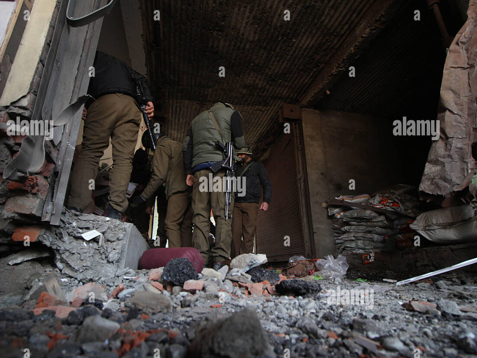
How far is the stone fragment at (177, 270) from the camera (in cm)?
155.0
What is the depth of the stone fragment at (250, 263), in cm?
208.4
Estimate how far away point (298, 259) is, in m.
3.891
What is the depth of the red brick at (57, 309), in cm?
103.2
